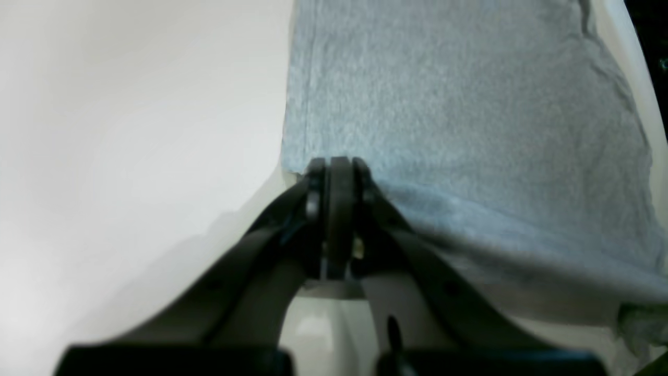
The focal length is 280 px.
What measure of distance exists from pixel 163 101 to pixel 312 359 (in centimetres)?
20.6

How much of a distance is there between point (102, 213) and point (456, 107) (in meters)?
0.31

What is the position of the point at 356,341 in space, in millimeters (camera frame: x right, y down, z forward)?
(13, 114, 214)

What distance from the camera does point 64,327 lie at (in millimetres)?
152

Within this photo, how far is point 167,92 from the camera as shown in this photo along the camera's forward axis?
0.19m

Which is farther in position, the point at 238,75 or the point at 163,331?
the point at 238,75

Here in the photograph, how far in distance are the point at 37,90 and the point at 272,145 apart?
14.0 centimetres

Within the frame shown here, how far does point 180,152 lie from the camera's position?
18.9 cm

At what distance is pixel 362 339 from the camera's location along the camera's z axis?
0.22 m

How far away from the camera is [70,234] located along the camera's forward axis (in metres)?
0.16

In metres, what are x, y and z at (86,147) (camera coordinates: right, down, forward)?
(-0.153, -0.026, 0.169)

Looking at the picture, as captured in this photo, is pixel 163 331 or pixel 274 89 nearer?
pixel 163 331

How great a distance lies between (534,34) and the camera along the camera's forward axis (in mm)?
371

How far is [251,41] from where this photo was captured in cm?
22.2

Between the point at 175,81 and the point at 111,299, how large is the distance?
5.65 inches

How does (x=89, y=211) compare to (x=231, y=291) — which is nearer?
(x=231, y=291)

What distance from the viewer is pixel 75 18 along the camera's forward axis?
17.7 centimetres
